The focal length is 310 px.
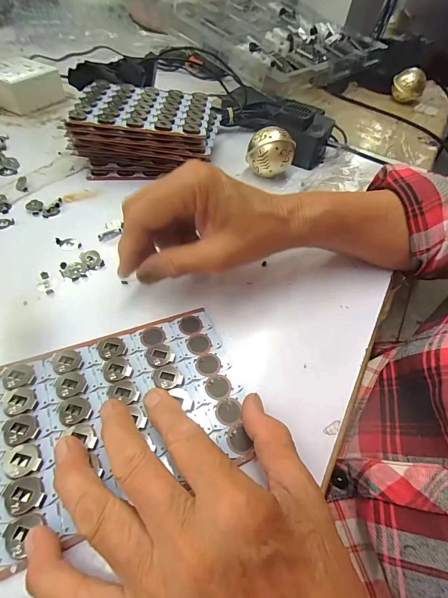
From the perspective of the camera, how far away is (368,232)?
0.842ft

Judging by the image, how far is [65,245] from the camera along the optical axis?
0.292 metres

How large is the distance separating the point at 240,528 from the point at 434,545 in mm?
143

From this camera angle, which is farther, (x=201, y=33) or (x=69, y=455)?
(x=201, y=33)

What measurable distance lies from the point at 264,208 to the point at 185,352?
117 millimetres

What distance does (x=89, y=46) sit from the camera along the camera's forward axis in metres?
0.627

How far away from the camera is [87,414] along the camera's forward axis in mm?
194

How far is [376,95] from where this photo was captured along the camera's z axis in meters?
0.636

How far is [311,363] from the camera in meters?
0.238

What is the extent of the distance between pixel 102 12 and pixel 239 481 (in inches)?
43.18

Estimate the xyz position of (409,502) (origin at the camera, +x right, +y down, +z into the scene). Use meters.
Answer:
(0.117, 0.129, 0.200)

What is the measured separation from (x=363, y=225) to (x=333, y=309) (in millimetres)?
74

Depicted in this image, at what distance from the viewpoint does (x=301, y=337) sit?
0.833 ft

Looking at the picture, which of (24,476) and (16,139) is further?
(16,139)

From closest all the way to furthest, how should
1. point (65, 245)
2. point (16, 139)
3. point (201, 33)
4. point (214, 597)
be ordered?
point (214, 597), point (65, 245), point (16, 139), point (201, 33)

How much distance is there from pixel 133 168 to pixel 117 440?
1.030ft

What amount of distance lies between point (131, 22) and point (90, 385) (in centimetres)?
92.7

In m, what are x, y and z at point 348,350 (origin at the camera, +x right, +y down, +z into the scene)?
(0.098, 0.041, 0.248)

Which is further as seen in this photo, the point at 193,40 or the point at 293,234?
the point at 193,40

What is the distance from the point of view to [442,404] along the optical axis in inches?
8.02

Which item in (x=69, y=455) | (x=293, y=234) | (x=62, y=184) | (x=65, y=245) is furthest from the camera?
(x=62, y=184)

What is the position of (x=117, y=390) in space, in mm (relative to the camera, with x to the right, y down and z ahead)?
(-70, 60, 205)

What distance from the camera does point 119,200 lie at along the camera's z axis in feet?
1.124
